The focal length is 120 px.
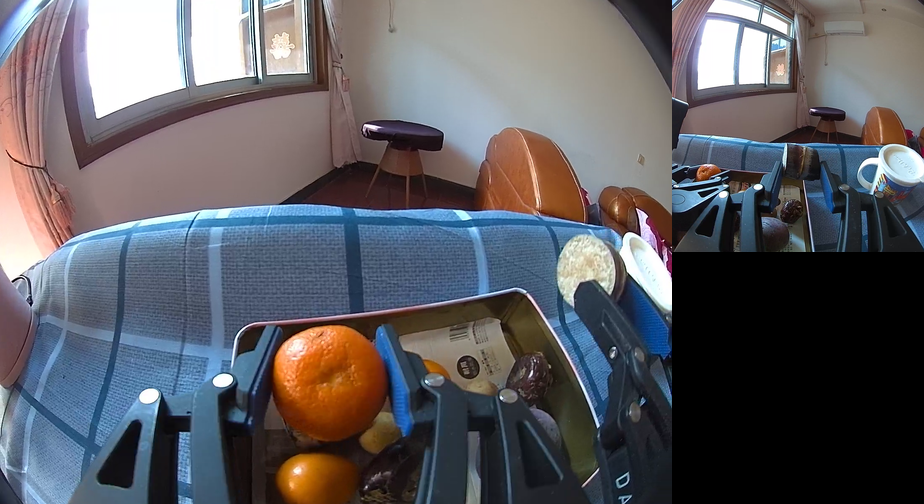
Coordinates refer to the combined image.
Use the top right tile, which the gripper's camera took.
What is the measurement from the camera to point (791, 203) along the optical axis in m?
0.14

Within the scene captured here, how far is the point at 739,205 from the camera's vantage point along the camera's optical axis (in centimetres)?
6.0

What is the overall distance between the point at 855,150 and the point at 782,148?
164 mm

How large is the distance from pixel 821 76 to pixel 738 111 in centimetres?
171.1

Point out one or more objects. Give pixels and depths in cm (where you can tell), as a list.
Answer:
- round stool (827, 114): 176.4 cm
- mandarin (708, 171): 12.5 cm
- lidded white mug (900, 174)

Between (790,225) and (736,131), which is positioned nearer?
(790,225)

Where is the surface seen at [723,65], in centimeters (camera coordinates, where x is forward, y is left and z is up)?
(104.4, 84.7, 71.3)

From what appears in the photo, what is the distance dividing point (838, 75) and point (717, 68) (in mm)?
2001

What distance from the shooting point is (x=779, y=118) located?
1962 mm

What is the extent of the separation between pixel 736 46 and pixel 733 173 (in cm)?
153.1

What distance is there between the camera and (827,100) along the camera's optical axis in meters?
2.30

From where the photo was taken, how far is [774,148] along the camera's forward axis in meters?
0.25

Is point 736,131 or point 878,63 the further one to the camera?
point 878,63

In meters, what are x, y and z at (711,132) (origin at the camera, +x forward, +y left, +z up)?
(1.011, 0.911, -0.048)

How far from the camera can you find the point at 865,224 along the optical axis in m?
0.12

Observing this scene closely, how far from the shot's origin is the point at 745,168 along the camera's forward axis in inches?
8.76

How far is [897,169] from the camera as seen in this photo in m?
0.12

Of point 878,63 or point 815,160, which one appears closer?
point 815,160
